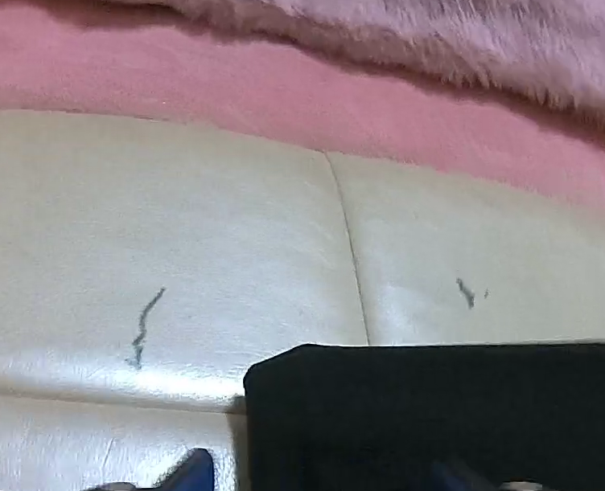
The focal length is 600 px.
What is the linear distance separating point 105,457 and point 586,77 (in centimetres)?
37.3

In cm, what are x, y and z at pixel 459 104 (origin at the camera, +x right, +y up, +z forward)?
(9.8, 9.1, 36.4)

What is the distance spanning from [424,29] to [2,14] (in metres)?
0.246

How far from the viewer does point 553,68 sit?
0.363 m

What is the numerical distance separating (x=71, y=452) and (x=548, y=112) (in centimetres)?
36.6

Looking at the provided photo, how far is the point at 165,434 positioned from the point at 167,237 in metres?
0.087

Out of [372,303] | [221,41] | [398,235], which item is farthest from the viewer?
[221,41]

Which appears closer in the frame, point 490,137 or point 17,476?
point 17,476

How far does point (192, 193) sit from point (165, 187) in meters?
0.012

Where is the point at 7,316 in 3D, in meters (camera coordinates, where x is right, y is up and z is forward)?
(-0.106, -0.023, 0.195)

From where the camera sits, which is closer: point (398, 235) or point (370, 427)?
point (370, 427)

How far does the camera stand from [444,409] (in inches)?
7.18

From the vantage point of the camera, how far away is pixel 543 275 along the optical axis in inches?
11.53

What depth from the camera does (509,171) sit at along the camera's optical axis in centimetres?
35.1

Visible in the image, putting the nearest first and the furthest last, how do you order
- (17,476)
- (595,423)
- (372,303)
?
(17,476)
(595,423)
(372,303)

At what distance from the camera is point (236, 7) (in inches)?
12.52

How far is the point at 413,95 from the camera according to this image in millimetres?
356

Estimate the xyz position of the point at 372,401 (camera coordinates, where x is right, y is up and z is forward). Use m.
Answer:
(0.022, -0.048, 0.179)

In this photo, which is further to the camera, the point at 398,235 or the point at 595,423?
the point at 398,235

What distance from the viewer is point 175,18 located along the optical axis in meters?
0.323

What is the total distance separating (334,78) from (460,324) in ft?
0.548

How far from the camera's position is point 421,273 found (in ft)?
0.876

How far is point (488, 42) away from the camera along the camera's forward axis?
35.4cm
